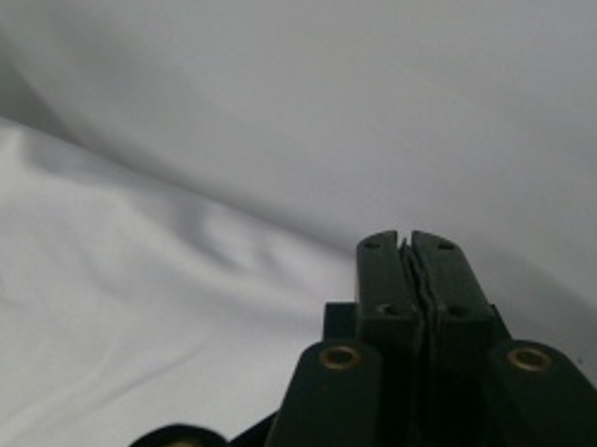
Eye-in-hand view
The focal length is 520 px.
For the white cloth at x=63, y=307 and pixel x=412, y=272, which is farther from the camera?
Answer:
white cloth at x=63, y=307
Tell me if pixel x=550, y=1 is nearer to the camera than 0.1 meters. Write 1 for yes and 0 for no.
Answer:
0
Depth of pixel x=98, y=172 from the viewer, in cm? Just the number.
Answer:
17.4
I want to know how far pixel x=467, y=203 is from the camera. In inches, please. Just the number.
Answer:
5.7
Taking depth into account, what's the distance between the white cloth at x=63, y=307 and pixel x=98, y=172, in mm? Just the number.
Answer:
45
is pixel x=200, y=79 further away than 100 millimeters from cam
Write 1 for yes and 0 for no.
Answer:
1
